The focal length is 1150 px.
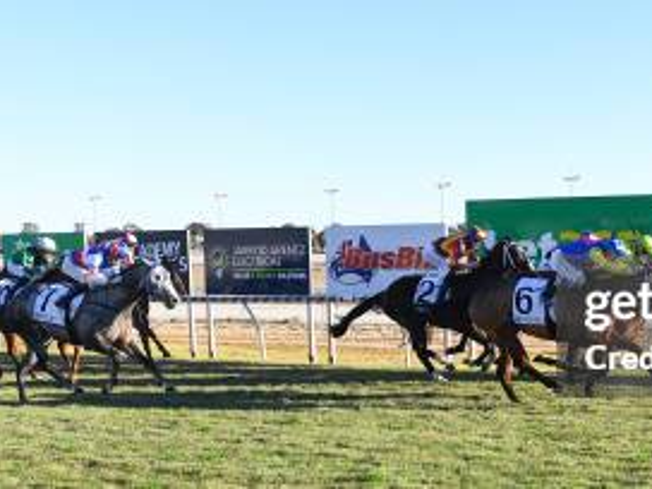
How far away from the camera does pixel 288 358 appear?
16.2m

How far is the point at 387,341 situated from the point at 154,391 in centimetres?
738

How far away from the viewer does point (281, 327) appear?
2281cm

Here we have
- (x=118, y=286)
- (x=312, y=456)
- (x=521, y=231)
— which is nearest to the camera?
(x=312, y=456)

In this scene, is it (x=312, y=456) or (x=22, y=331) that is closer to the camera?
(x=312, y=456)

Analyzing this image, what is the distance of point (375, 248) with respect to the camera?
1633cm

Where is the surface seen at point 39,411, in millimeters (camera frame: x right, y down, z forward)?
(-2536, 1483, 10482)

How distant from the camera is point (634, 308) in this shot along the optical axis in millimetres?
10420

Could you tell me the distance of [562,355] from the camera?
11224 mm

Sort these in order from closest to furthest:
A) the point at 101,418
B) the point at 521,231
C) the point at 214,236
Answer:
the point at 101,418 < the point at 521,231 < the point at 214,236

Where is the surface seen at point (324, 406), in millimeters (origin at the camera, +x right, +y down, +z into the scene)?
(-7, 1446, 10304)

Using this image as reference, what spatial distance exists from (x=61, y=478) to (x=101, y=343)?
4632mm

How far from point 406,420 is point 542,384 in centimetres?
260

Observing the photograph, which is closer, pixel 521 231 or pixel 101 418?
pixel 101 418

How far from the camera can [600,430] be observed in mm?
8296

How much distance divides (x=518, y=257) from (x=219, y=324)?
13.8 meters

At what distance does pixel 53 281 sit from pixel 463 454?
257 inches

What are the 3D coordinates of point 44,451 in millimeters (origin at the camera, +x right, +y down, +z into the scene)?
(-1922, 1422, 8077)

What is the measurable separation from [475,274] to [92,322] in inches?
152

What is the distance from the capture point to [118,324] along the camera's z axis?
11.7m

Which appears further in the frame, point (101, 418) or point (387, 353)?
point (387, 353)

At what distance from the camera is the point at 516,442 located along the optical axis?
790 centimetres

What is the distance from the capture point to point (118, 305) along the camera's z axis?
11.7m
